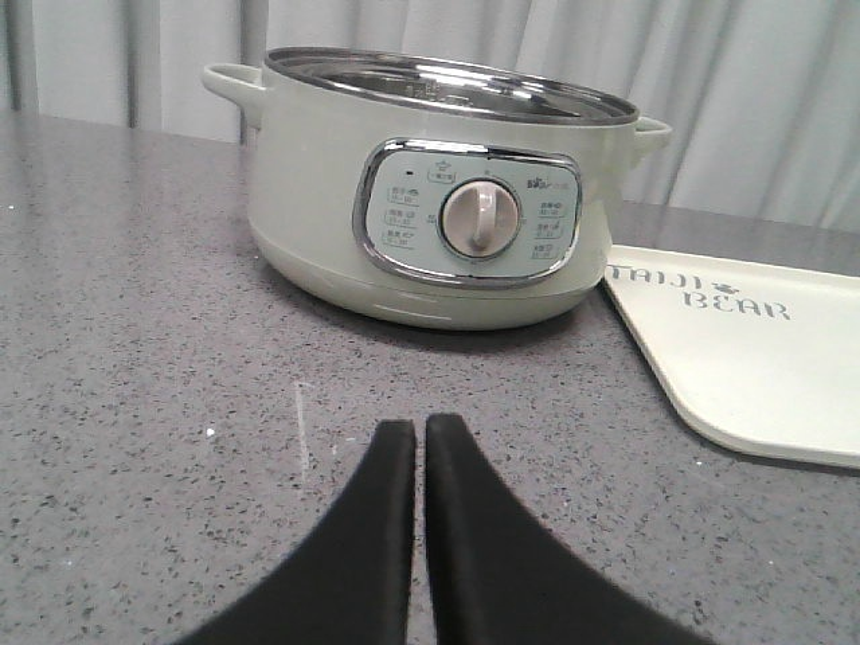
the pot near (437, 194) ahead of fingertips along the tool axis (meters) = 0.23
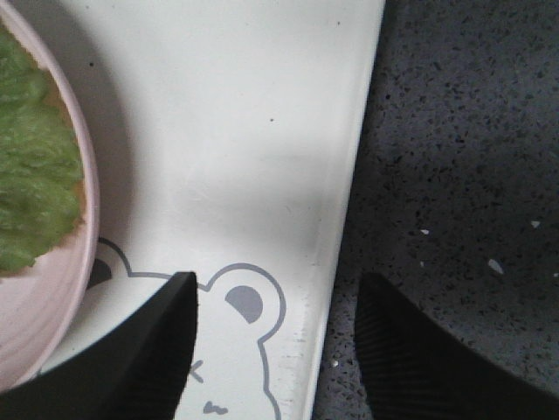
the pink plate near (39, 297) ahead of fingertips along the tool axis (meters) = 0.07
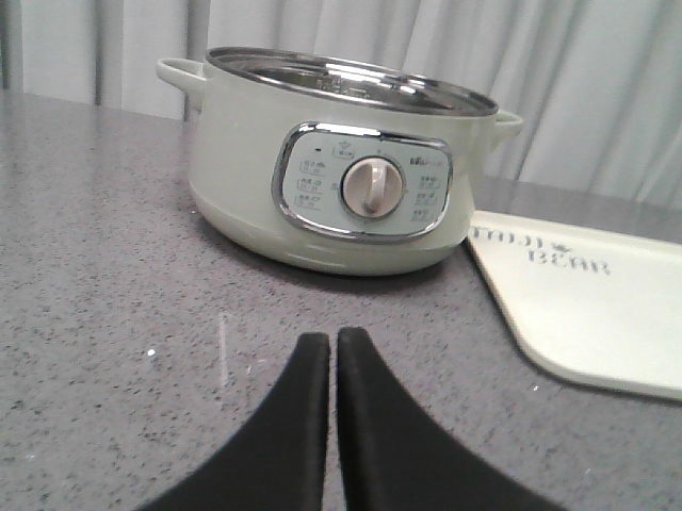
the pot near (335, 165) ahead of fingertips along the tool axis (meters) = 0.23
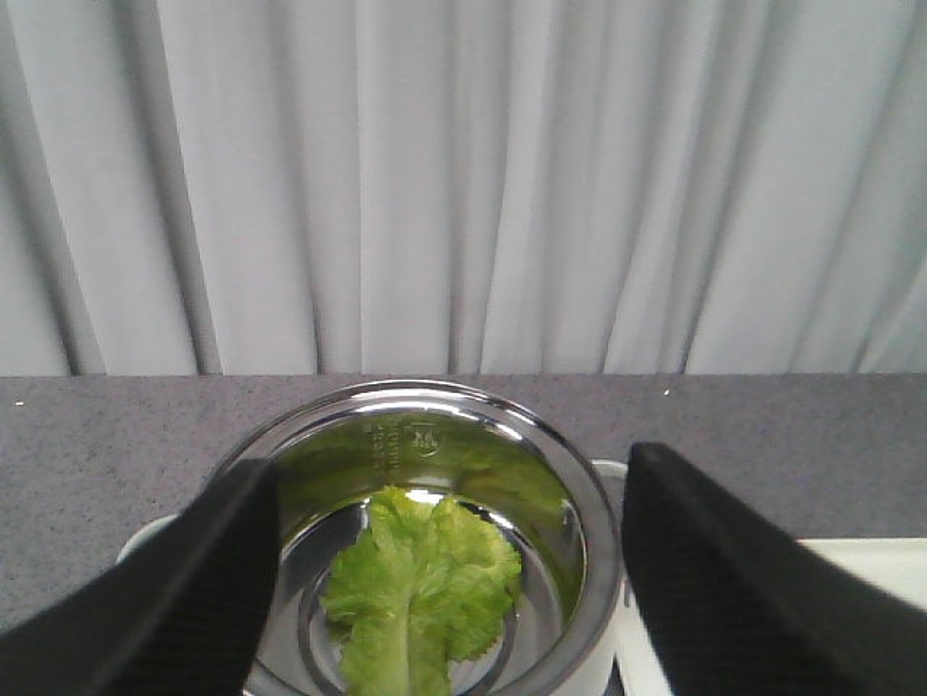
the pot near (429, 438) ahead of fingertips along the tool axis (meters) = 0.33
